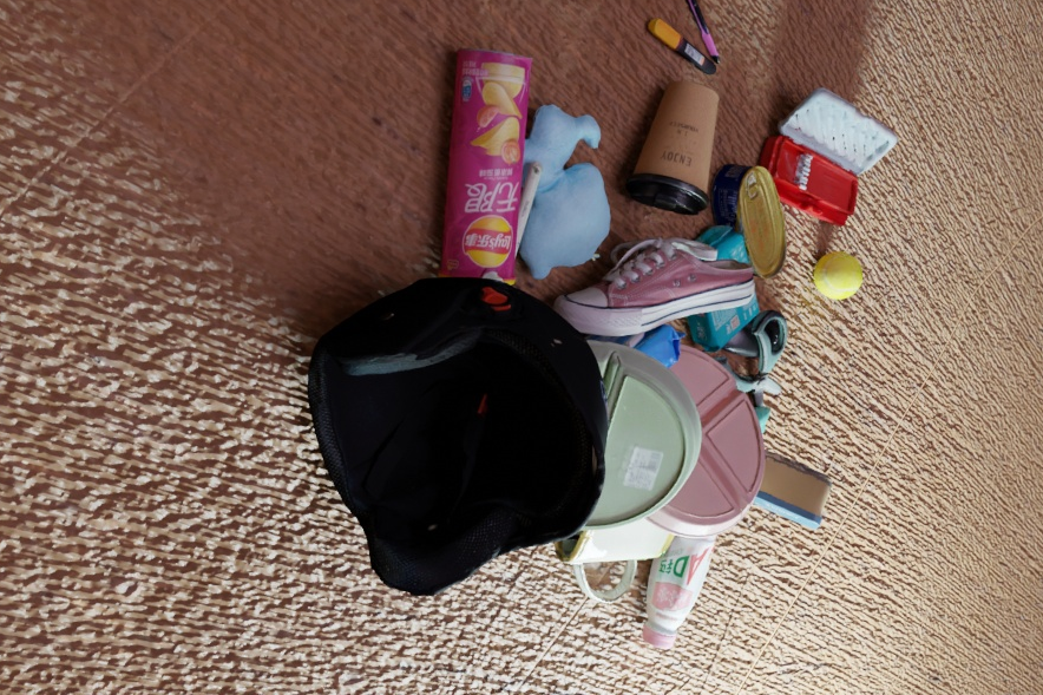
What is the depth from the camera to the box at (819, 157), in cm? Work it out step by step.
Edges: (853, 105), (788, 205)
True span across the view ≈ 15.4 cm
Span in pixels = sqrt((853 - 788)^2 + (205 - 105)^2) = 119 px
Focal length ≈ 1080 px
Depth = focal length * true span / span in pixels = 1080 * 15.4 / 119 = 139.8 cm
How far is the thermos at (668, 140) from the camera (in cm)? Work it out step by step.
Edges: (695, 83), (663, 210)
True span across the view ≈ 14.2 cm
Span in pixels = sqrt((695 - 663)^2 + (210 - 83)^2) = 131 px
Depth = focal length * true span / span in pixels = 1080 * 14.2 / 131 = 117.1 cm
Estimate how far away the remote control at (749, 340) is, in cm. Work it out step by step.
Edges: (722, 347), (786, 337)
True span across the view ≈ 8.3 cm
Span in pixels = sqrt((786 - 722)^2 + (347 - 337)^2) = 65 px
Depth = focal length * true span / span in pixels = 1080 * 8.3 / 65 = 137.9 cm
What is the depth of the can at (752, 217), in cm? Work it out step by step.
Edges: (759, 166), (764, 277)
True span across the view ≈ 13.6 cm
Span in pixels = sqrt((764 - 759)^2 + (277 - 166)^2) = 111 px
Depth = focal length * true span / span in pixels = 1080 * 13.6 / 111 = 132.3 cm
